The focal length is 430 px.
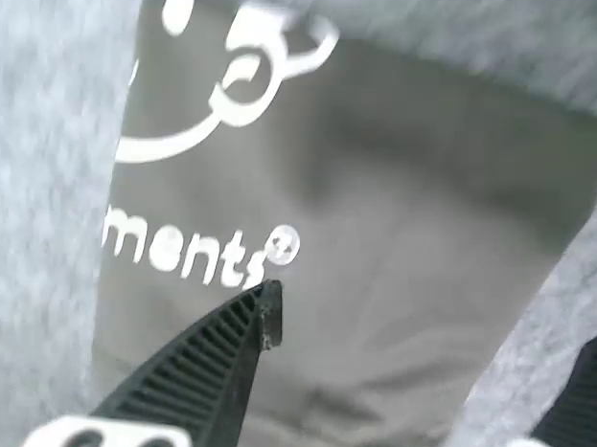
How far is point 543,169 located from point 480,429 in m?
0.117

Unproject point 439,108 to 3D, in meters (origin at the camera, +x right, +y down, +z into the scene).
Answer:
(0.050, -0.041, 0.155)

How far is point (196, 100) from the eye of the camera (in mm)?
173

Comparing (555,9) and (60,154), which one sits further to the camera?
(60,154)

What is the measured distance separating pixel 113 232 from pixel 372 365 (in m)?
0.132

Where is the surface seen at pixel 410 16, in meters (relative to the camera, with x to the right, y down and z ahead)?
(0.038, -0.070, 0.148)

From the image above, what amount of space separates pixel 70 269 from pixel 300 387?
126mm

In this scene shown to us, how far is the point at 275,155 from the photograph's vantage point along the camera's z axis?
0.173 m

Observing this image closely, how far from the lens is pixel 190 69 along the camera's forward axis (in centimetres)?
16.9

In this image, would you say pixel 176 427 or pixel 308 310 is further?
pixel 308 310

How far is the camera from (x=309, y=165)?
0.563ft

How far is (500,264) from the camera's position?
169 mm

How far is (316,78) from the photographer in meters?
0.160

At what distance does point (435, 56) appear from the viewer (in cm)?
15.0

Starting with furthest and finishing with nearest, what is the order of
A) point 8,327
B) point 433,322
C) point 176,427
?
point 8,327
point 433,322
point 176,427

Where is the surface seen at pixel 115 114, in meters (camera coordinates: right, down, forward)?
(-0.077, -0.046, 0.182)

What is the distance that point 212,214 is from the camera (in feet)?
0.615

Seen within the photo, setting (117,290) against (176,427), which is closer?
(176,427)

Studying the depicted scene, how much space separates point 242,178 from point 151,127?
4.3 cm

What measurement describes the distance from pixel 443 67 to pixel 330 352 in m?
0.127

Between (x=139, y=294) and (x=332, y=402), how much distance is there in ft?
0.345

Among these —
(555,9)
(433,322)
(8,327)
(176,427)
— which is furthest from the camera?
(8,327)

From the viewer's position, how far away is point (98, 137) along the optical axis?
18.7 centimetres
